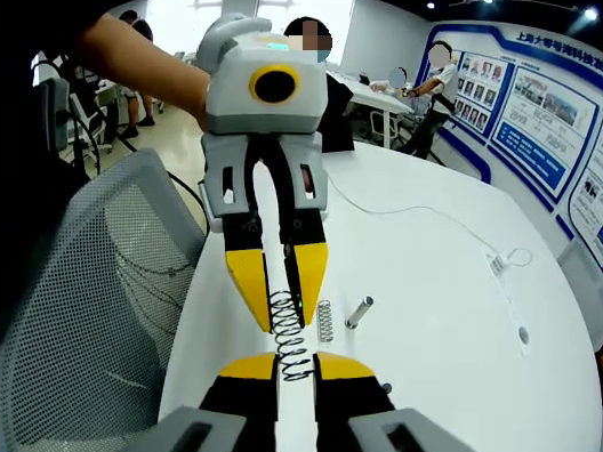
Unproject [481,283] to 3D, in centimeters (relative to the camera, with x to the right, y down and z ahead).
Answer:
(36.0, 10.8, 37.3)

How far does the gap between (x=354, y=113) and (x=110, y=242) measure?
8.618 ft

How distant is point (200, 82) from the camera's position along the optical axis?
0.20 m

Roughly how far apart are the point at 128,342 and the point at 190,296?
0.10 m

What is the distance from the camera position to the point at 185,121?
2.85 meters

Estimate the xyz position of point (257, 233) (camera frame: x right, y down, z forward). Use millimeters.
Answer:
(-26, 4, 139)

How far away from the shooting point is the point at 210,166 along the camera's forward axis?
140 millimetres

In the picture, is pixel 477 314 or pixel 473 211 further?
pixel 473 211

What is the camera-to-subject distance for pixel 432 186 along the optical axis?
63.4 centimetres

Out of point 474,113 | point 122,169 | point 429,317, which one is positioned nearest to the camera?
point 122,169

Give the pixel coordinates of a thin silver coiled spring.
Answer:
(288, 339)

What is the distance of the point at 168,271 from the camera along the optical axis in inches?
11.70

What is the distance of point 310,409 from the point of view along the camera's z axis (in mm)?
195

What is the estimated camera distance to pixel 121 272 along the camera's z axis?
0.22 m

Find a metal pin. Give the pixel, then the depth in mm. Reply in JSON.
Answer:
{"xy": [359, 312], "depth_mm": 254}

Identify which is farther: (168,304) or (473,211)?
(473,211)

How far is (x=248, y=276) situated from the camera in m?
0.13

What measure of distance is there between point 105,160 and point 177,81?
2680 mm

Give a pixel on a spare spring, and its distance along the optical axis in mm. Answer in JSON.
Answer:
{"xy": [323, 321], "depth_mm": 274}

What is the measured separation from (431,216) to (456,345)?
32.0 cm
